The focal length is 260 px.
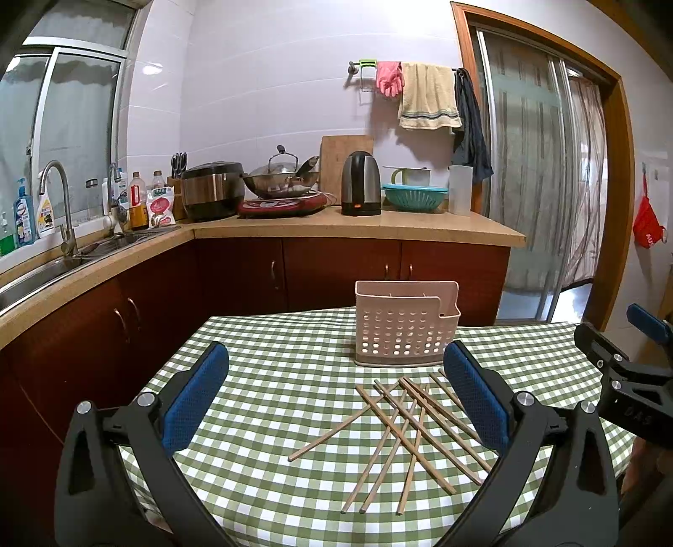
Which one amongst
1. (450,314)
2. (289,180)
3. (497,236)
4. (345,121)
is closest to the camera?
(450,314)

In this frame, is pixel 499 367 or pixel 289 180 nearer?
pixel 499 367

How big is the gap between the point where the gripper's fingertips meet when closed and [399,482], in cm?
25.2

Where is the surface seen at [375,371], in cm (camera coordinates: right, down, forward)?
(7.0, 17.7, 43.6)

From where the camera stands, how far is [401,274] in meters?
0.773

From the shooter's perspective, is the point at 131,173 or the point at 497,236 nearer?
the point at 497,236

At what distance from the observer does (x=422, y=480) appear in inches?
8.96

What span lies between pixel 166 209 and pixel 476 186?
1.447 metres

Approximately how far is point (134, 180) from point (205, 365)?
1244 mm

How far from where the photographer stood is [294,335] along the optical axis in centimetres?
54.9

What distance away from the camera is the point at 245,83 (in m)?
1.110

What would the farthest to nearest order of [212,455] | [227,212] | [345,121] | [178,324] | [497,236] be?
[345,121] > [227,212] > [178,324] > [497,236] > [212,455]

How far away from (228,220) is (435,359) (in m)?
0.845

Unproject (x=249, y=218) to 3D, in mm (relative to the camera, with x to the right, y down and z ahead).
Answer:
(-329, -202, 927)

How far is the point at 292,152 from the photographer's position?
1218mm

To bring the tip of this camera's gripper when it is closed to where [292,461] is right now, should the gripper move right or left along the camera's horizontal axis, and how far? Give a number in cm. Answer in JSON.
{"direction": "left", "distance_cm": 5.5}

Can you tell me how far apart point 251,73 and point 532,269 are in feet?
7.063

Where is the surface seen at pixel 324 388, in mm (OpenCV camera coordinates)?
(-20, 192, 398)

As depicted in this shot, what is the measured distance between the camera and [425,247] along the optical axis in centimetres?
72.9

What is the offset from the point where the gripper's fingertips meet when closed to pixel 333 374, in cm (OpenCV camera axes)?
(-0.6, 14.5, 30.2)

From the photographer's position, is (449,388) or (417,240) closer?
(449,388)

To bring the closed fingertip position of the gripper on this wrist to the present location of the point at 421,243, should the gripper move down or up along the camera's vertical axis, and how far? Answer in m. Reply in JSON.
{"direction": "up", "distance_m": 0.116}

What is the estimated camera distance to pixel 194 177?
0.866 meters

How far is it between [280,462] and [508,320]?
1.844 meters

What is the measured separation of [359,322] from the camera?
1.391 ft

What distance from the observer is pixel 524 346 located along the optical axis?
0.450 m

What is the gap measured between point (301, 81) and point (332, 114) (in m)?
0.269
